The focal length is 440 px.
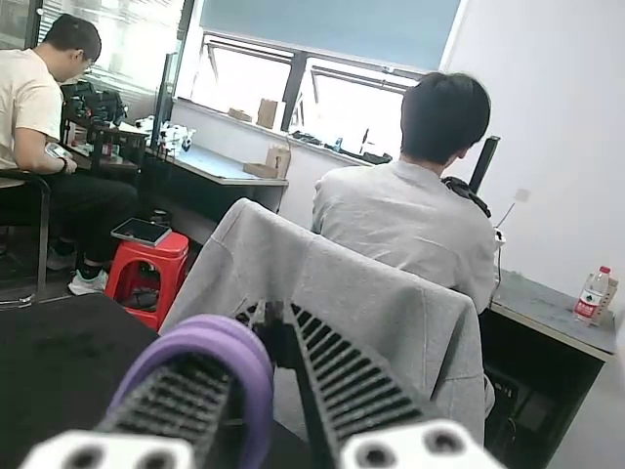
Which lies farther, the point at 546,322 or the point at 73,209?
the point at 73,209

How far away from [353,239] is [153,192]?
2106 millimetres

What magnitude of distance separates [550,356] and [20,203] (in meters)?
2.132

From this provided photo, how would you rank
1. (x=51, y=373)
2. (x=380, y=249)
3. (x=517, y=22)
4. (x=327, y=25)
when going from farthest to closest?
1. (x=327, y=25)
2. (x=517, y=22)
3. (x=380, y=249)
4. (x=51, y=373)

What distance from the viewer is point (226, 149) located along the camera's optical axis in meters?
2.877

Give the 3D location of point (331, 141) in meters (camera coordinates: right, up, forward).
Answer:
(0.142, 0.488, 2.434)

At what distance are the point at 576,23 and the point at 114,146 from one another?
2141 millimetres

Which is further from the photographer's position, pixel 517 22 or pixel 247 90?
pixel 247 90

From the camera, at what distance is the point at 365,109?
2.300 metres

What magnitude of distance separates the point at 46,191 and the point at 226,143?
132.3cm

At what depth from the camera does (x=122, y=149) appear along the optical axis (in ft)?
7.599

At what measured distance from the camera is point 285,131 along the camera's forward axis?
2.625 meters

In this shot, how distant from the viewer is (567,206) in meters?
1.741

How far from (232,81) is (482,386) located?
8.555 feet

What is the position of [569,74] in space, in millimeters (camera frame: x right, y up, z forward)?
(1029, 603, 1723)

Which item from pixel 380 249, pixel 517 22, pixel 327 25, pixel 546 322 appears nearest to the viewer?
pixel 380 249

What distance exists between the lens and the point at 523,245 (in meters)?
1.842

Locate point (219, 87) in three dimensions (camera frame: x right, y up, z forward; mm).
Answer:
(-575, 944, 2939)

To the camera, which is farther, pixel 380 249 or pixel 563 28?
pixel 563 28

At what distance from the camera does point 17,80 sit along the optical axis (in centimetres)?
160.6

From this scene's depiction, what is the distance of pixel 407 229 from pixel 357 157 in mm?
1428

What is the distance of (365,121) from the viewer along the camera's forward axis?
7.559ft

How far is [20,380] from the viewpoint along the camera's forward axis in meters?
0.572
